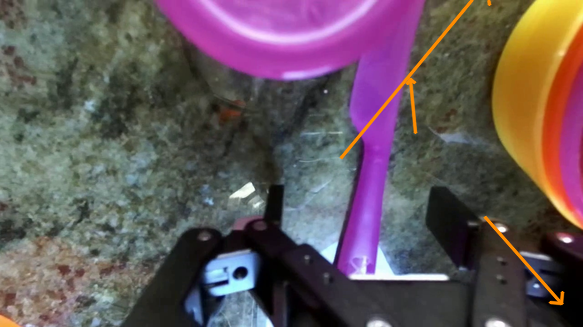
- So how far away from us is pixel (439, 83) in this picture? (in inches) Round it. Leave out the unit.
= 6
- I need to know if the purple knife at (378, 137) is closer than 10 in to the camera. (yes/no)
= yes
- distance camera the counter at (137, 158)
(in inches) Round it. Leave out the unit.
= 6
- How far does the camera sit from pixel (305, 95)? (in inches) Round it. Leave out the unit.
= 6
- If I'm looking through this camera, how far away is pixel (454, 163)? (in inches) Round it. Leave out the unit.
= 7
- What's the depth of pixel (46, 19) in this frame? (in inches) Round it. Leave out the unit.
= 5
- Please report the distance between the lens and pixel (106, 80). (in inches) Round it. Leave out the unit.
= 6
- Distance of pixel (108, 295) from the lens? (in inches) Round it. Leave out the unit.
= 7
